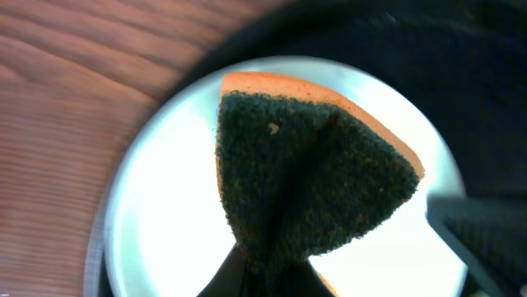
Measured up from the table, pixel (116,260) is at 0 millimetres.
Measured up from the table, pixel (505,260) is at 40 millimetres.
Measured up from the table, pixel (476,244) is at 31 millimetres.
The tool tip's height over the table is 63 millimetres.
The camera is 155 millimetres above the table.
